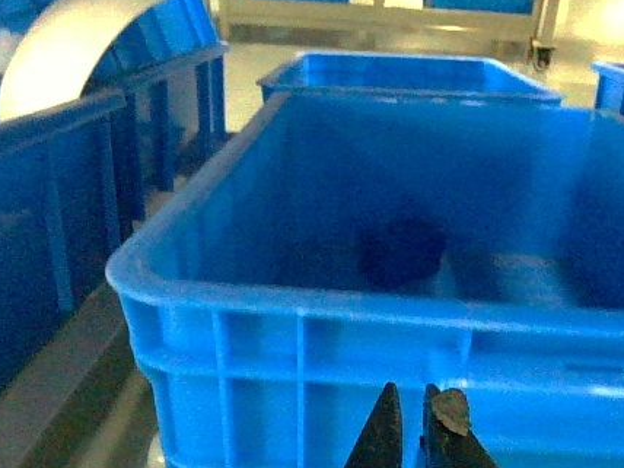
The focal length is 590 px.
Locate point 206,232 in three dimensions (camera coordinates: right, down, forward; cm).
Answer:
(-4.9, 0.0, 27.9)

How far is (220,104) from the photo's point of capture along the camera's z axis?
0.963m

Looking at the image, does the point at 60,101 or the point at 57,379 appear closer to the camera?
the point at 57,379

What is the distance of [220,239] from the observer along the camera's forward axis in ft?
1.002

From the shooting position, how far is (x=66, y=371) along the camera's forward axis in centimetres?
39.5

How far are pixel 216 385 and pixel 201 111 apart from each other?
0.746 meters

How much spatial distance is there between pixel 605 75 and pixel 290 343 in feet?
2.892

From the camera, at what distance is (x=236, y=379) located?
19.8 centimetres

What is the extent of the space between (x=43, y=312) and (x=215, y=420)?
0.973ft

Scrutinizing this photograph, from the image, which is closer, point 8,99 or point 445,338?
point 445,338

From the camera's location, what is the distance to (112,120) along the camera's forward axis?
56.8 centimetres

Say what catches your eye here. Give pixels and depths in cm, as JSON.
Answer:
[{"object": "curled white sheet", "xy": [80, 34], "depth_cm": 52.8}]

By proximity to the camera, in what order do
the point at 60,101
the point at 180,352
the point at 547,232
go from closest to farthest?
the point at 180,352, the point at 60,101, the point at 547,232

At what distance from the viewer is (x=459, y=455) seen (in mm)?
77

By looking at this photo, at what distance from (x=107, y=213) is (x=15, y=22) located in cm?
21.4

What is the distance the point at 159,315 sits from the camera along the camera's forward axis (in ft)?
0.646

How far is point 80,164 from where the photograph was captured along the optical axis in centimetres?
49.9

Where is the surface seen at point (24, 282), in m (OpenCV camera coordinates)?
(-0.199, 0.034, 0.426)
